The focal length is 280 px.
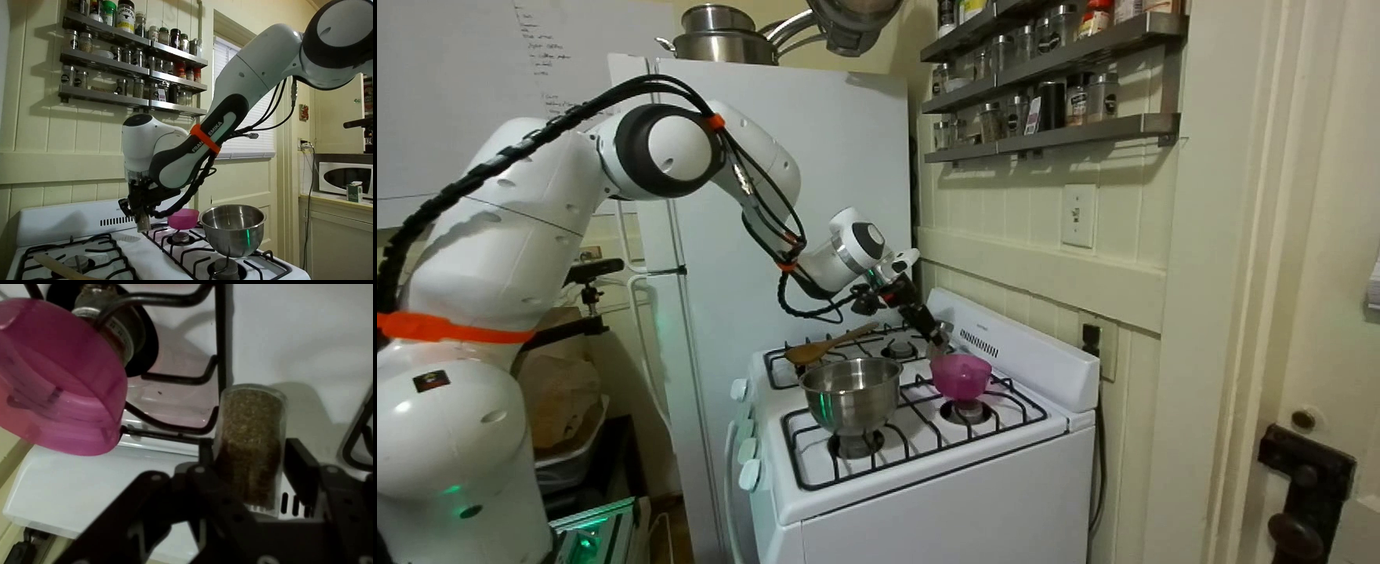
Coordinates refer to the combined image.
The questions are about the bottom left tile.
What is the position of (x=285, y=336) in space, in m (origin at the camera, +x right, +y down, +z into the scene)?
(0.066, -0.058, 0.185)

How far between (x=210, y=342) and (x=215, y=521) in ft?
0.56

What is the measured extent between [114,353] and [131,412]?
7.1 centimetres

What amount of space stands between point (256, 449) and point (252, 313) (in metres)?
0.09

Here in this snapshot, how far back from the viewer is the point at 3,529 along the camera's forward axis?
40.0cm

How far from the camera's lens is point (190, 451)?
12.67 inches

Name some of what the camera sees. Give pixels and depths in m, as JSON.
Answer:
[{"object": "shaker", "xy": [250, 439], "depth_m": 0.140}]

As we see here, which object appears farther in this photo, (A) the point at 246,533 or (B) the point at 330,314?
(B) the point at 330,314

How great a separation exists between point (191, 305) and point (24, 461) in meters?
0.31

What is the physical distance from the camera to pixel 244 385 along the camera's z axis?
0.16 metres

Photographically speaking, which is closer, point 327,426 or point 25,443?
point 327,426

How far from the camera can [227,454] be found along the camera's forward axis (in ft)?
0.46

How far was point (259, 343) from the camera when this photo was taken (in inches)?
7.68

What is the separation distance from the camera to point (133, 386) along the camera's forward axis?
0.967 ft

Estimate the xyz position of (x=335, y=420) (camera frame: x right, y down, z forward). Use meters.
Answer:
(0.122, -0.003, 0.230)

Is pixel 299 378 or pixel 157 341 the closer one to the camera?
pixel 299 378

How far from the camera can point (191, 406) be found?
0.30 meters

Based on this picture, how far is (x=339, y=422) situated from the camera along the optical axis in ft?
0.76
